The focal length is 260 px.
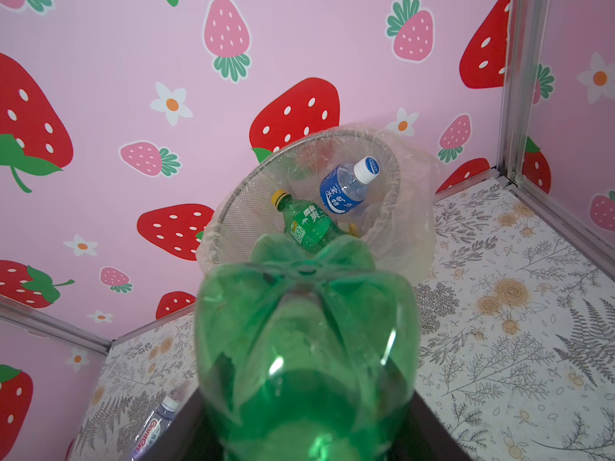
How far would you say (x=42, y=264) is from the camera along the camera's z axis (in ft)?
1.935

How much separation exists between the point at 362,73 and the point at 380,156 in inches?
7.59

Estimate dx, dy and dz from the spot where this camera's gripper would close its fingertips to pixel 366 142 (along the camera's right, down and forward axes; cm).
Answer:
(8.1, -16.1, 25.5)

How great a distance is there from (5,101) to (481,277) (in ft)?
2.644

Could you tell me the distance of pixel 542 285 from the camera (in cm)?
41.1

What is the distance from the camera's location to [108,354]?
76.7cm

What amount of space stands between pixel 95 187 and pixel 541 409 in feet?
2.552

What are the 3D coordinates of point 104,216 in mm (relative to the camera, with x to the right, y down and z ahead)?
(-424, -29, 535)

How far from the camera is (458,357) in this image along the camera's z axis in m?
0.403

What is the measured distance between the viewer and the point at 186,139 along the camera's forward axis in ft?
1.510

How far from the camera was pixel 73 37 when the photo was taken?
1.140 ft

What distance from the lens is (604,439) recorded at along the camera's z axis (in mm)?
302

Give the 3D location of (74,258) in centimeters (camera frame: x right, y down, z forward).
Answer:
(-53.7, 6.0, 59.2)

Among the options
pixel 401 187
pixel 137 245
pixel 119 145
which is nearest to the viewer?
pixel 401 187

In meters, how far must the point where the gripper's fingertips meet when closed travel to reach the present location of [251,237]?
0.352

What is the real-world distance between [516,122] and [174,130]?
0.641m

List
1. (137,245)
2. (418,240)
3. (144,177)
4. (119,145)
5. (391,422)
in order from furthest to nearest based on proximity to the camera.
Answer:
(137,245) → (144,177) → (119,145) → (418,240) → (391,422)

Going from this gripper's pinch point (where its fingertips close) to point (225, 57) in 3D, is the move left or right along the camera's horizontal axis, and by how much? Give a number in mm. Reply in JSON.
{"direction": "left", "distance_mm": 123}

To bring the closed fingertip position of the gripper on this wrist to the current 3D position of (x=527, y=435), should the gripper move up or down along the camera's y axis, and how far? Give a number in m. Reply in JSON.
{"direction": "down", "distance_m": 0.190}

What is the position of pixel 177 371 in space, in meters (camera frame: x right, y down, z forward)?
(-0.307, 0.312, 0.615)

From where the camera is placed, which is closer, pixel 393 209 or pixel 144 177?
pixel 393 209

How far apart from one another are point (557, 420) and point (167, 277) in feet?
2.518

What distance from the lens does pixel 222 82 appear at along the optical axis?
1.342ft

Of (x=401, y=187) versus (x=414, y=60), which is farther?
(x=414, y=60)

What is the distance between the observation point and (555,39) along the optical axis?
377 millimetres

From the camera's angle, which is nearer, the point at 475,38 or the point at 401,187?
the point at 401,187

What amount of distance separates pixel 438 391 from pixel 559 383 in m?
0.146
